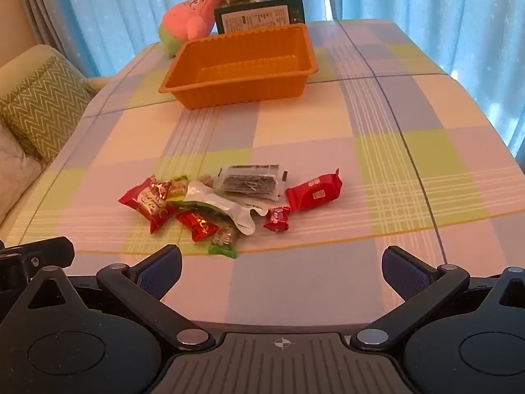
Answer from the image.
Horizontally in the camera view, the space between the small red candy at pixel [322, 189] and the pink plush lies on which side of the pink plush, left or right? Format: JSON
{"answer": "right"}
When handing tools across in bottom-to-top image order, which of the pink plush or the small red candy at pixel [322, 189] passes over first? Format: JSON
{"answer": "the small red candy"}
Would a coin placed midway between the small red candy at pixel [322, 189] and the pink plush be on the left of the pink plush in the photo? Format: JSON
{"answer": "no"}
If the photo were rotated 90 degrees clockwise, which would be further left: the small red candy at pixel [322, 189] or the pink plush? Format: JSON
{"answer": "the small red candy"}
